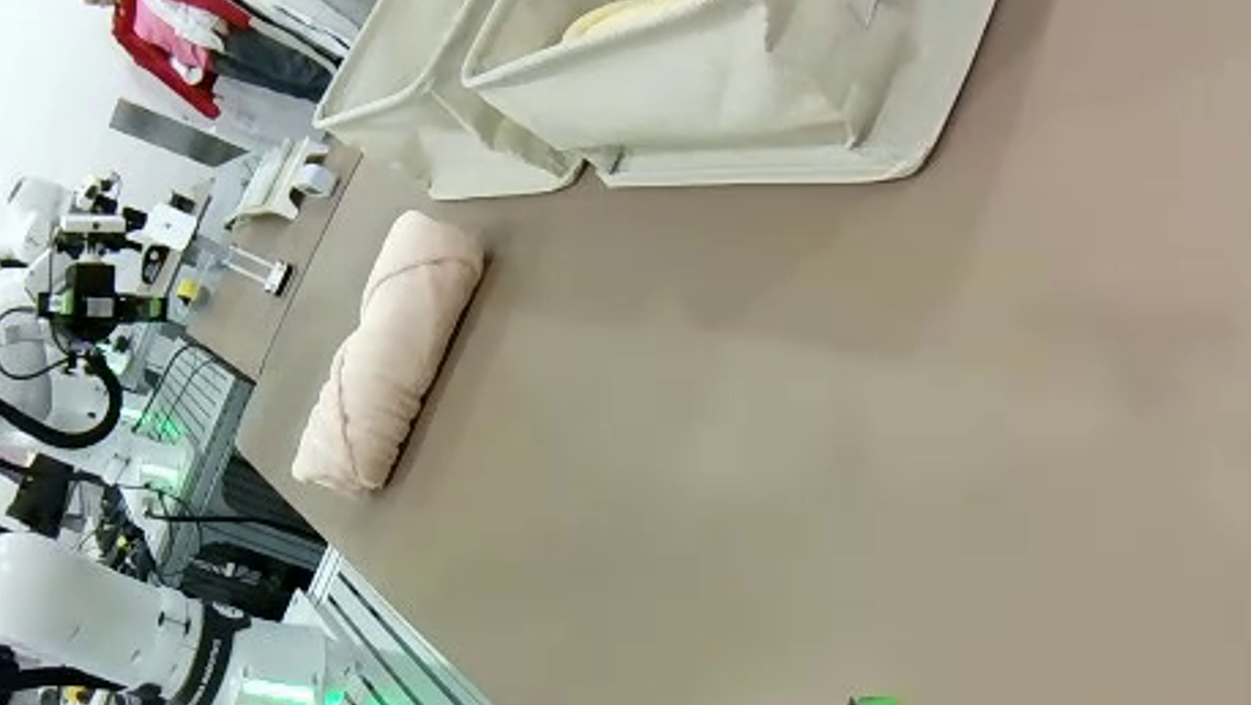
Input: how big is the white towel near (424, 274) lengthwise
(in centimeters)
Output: 21 centimetres
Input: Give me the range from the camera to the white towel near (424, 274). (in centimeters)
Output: 69 centimetres
